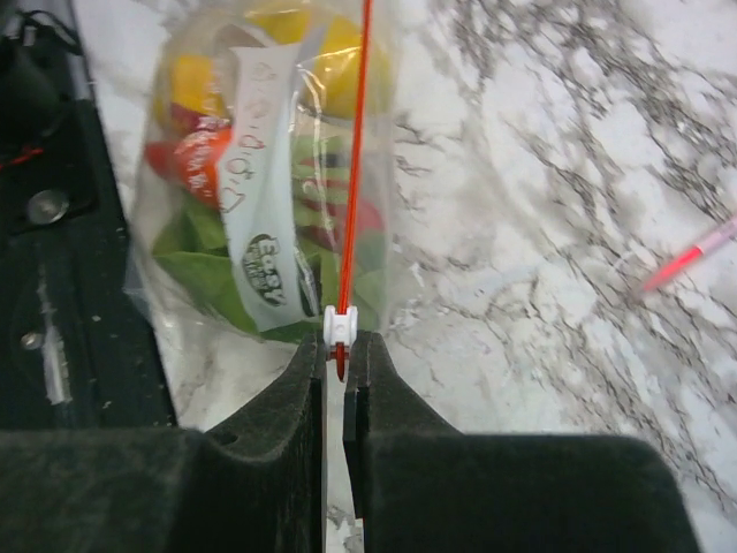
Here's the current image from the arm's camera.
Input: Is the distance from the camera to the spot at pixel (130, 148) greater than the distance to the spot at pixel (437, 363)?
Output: Yep
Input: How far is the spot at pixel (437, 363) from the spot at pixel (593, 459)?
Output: Somewhere around 28.0cm.
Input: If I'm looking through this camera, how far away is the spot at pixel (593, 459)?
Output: It's roughly 3.3cm from the lens.
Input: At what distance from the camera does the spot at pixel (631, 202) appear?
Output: Depth: 33.9cm.
